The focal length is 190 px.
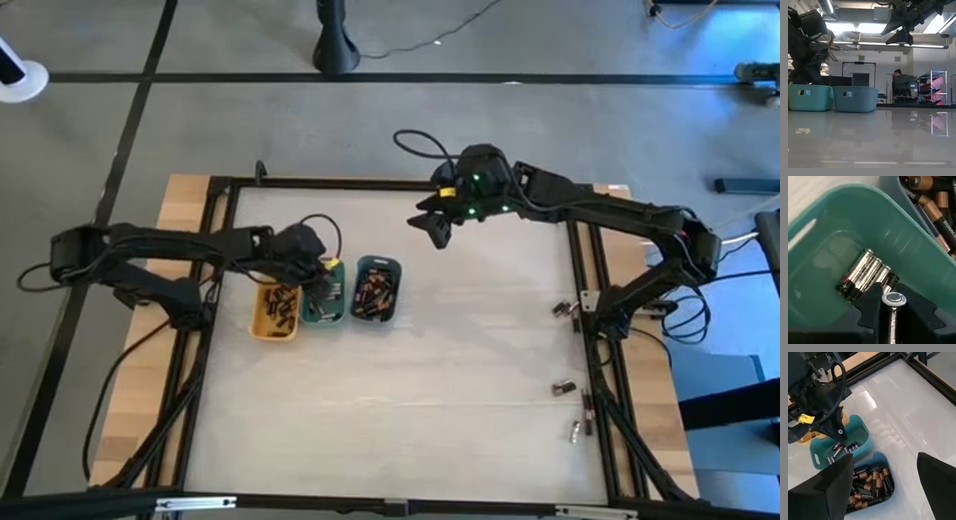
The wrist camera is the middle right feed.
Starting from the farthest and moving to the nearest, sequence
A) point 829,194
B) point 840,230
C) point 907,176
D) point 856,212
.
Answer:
point 907,176, point 840,230, point 856,212, point 829,194

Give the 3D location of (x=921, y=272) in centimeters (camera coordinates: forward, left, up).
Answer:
(14.6, -3.8, -1.0)

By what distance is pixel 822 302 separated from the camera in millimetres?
136

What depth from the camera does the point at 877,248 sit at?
152 millimetres

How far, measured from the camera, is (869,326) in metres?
0.060

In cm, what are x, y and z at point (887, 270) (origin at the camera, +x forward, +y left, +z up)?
(15.6, -1.3, -0.9)

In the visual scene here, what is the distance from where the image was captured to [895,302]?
8.0cm

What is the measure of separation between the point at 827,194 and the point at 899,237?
2.24 inches

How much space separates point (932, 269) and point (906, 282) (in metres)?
0.035

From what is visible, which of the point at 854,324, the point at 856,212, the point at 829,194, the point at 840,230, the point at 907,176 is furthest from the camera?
the point at 907,176

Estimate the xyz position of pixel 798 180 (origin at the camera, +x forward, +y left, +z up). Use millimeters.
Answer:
(152, 61, 65)

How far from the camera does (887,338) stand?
74mm

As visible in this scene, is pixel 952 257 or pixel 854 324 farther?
pixel 952 257

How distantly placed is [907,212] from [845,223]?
4.8cm

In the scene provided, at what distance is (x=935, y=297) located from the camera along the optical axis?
0.163 m

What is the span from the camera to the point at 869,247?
15.4 cm

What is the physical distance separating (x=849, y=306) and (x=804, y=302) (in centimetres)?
3.4

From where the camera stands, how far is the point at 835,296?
14.2cm

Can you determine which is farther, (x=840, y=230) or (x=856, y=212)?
(x=840, y=230)

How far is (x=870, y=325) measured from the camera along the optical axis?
0.061 metres

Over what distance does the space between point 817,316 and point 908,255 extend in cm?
7.9

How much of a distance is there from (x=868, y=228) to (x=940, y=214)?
6.7 centimetres
